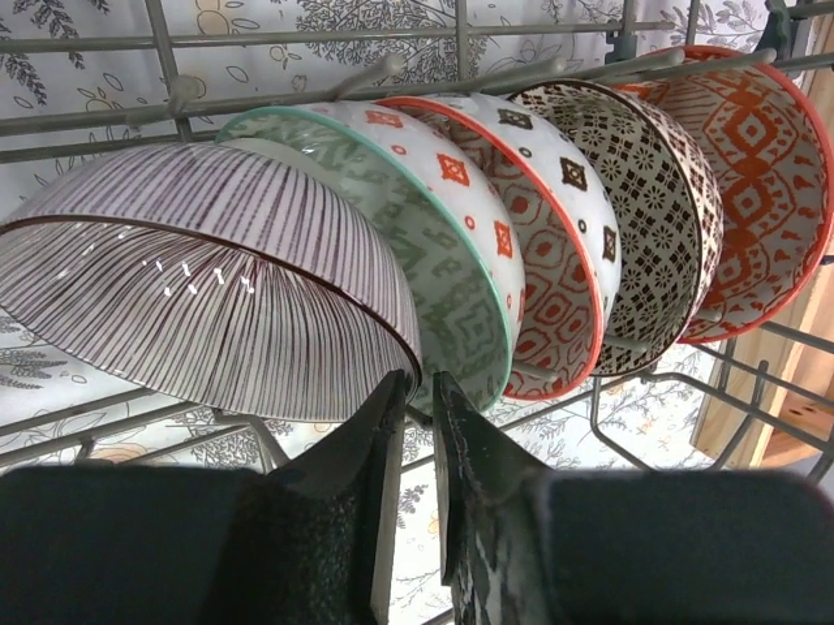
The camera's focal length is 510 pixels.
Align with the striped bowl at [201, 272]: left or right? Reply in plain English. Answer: Horizontally, the striped bowl at [201, 272] is offset from the gripper to the left.
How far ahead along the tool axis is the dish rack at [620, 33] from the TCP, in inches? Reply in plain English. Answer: The dish rack at [620, 33] lies ahead of the gripper tips, along the gripper axis, by 6.8 inches.
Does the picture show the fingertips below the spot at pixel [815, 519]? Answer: Nope.
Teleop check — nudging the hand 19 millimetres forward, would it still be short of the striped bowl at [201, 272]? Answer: yep
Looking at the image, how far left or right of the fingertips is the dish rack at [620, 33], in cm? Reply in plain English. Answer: Taken left-right from the claw, the dish rack at [620, 33] is located 9.3 centimetres to the right.
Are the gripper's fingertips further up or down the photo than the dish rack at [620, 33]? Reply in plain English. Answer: The gripper's fingertips are further down in the photo.
